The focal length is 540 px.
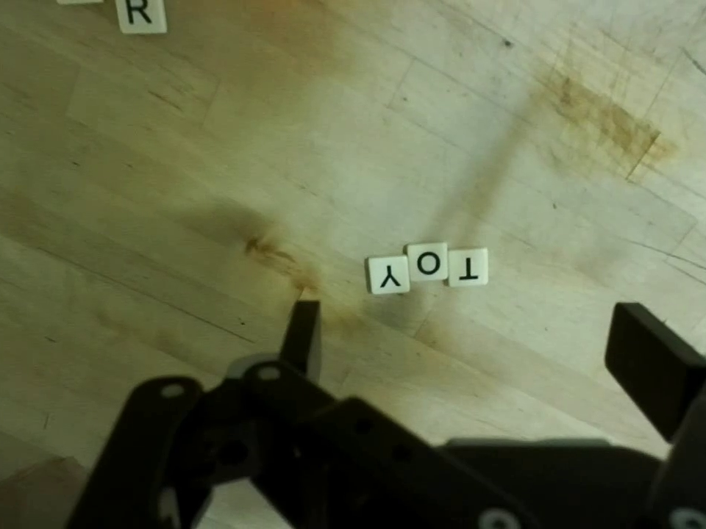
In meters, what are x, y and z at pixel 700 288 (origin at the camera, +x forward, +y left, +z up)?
(0.258, -0.167, -0.012)

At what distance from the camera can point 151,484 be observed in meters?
0.084

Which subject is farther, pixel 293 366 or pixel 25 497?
pixel 25 497

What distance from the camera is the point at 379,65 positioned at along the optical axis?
8.98 inches

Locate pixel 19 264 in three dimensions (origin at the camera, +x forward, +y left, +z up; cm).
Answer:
(27.0, 16.5, 0.0)

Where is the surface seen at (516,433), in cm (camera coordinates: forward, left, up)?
(29.3, -8.9, -9.2)

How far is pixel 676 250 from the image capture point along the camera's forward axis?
251 mm

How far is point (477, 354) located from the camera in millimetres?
277

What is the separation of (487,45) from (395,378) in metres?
0.166

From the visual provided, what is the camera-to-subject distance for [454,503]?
0.071 meters

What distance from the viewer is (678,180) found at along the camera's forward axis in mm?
239

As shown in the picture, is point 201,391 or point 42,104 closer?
point 201,391

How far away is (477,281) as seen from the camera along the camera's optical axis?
0.259 m

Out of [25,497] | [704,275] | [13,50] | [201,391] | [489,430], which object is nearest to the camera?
[201,391]

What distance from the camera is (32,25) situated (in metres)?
0.229

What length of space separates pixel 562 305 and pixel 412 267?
7.7 centimetres

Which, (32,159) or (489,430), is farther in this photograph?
(489,430)

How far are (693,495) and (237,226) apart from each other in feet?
0.711

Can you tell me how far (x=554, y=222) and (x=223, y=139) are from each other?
0.155m

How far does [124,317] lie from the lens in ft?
0.912

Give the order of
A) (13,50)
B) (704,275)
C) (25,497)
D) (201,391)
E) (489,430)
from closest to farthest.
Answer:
(201,391) → (13,50) → (704,275) → (489,430) → (25,497)

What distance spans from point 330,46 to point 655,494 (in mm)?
203

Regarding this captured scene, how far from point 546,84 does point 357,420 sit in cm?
18.9
